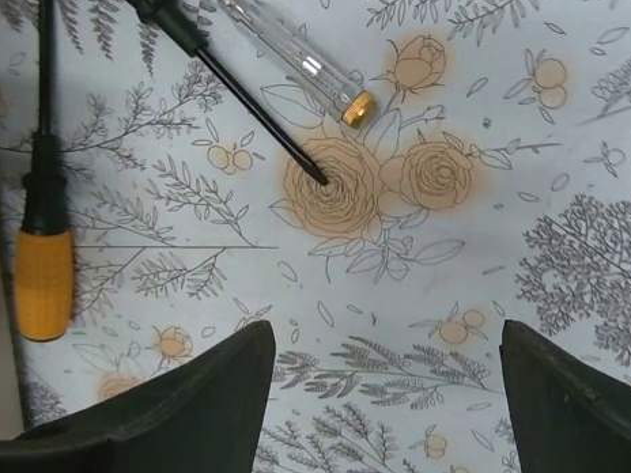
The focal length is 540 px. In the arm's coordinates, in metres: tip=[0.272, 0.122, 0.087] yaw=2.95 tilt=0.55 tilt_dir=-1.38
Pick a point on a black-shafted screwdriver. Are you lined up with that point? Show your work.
Black-shafted screwdriver: pixel (214, 60)
Going straight down, the gripper lands at: (425, 252)
Gap right in the picture: about -0.079 m
Gap up in the picture: about 0.071 m
Picture right, in the arm's axes = (cos(yaw), sin(yaw)) = (cos(2.95), sin(2.95)) = (-0.982, 0.190)
Picture up, in the arm's axes = (-sin(yaw), cos(yaw)) = (-0.190, -0.982)
Move = gap right * picture right + gap up * picture up = -0.079 * (-0.982, 0.190) + 0.071 * (-0.190, -0.982) = (0.064, -0.085) m
New position = tip + move = (0.272, 0.122) + (0.064, -0.085) = (0.336, 0.037) m
Distance to move = sqrt(0.064^2 + (-0.085)^2) = 0.106 m
Lined up (within 0.02 m)? 0.106 >= 0.02, so no
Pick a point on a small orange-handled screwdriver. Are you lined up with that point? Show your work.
Small orange-handled screwdriver: pixel (44, 273)
Going straight down, the gripper lands at: (425, 252)
Gap right in the picture: about -0.165 m
Gap up in the picture: about -0.017 m
Picture right, in the arm's axes = (cos(yaw), sin(yaw)) = (cos(2.95), sin(2.95)) = (-0.982, 0.190)
Picture up, in the arm's axes = (-sin(yaw), cos(yaw)) = (-0.190, -0.982)
Move = gap right * picture right + gap up * picture up = -0.165 * (-0.982, 0.190) + (-0.017) * (-0.190, -0.982) = (0.165, -0.015) m
New position = tip + move = (0.272, 0.122) + (0.165, -0.015) = (0.437, 0.107) m
Distance to move = sqrt(0.165^2 + (-0.015)^2) = 0.166 m
Lined up (within 0.02 m)? 0.166 >= 0.02, so no
